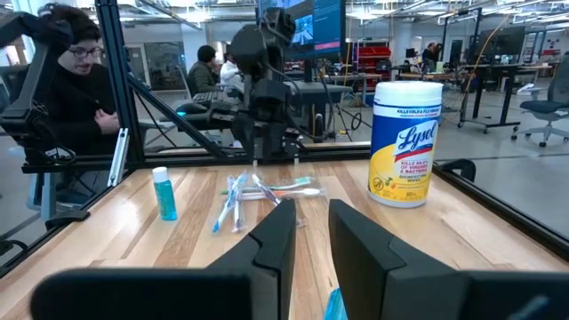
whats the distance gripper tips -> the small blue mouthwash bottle The small blue mouthwash bottle is 42.2 centimetres away.
